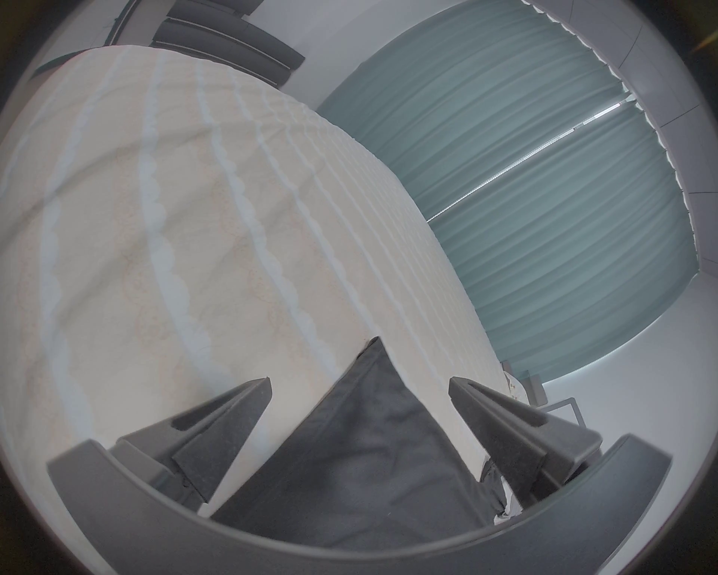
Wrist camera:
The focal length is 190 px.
Guess how far the spot at (343, 142) is from the lens. Give it in cm. Answer: 53.3 cm.
what depth is the spot at (383, 115) at
Give it in cm. Answer: 129.6 cm.
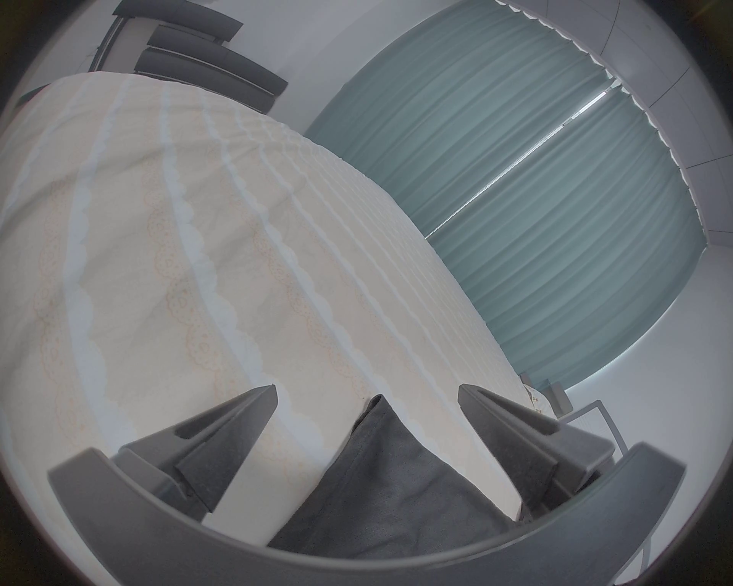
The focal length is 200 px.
Guess how far the spot at (234, 309) is from the lens. Give it in cm. Answer: 10.8 cm.
what depth is the spot at (467, 177) at
Give it in cm. Answer: 116.9 cm.
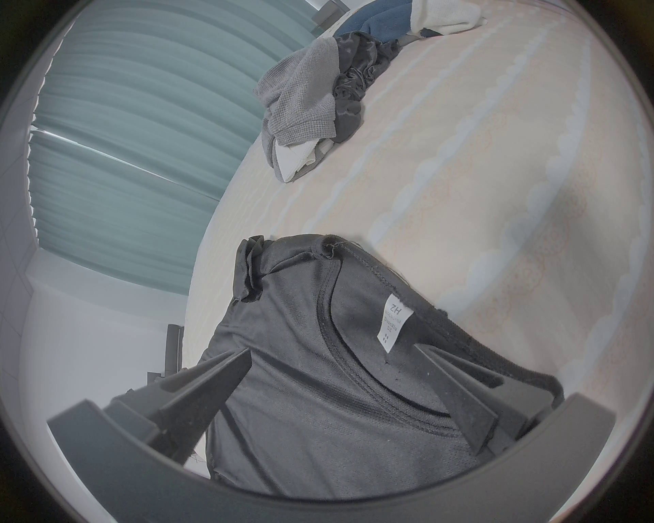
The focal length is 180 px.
Guess how far the spot at (304, 385) is from the lens. Give it in cm. Answer: 13.6 cm.
what depth is the spot at (479, 271) at
Give it in cm. Answer: 7.9 cm.
